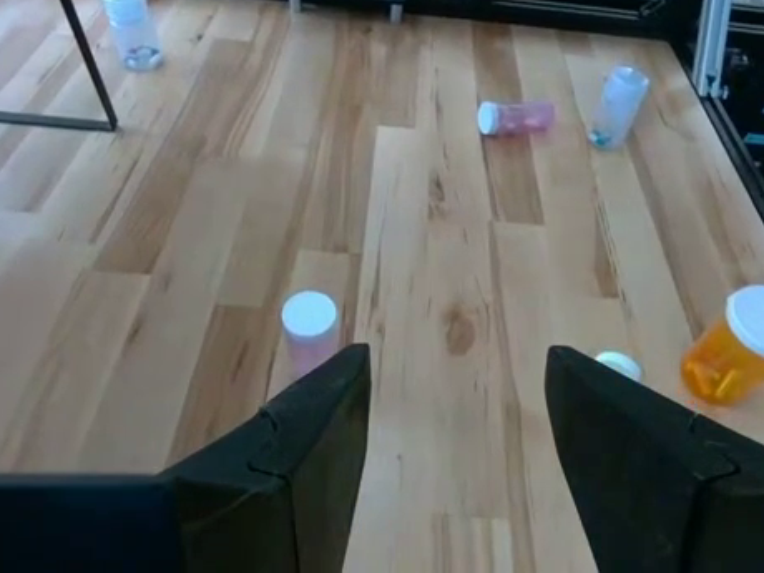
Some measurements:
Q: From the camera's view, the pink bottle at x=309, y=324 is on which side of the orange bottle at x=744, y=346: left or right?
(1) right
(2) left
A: 2
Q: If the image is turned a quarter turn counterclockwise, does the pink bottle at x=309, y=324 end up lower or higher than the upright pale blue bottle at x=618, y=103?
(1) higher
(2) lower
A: 2
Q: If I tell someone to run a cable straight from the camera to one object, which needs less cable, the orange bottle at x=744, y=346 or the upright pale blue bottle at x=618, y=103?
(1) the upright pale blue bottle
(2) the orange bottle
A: 2
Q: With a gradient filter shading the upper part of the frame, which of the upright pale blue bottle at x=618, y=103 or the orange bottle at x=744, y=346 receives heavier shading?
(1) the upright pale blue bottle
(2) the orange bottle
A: 1
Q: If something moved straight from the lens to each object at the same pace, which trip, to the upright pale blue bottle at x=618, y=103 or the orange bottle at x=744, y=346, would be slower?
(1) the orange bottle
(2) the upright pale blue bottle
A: 2
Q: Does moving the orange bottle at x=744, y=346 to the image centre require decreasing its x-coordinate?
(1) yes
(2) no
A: 1
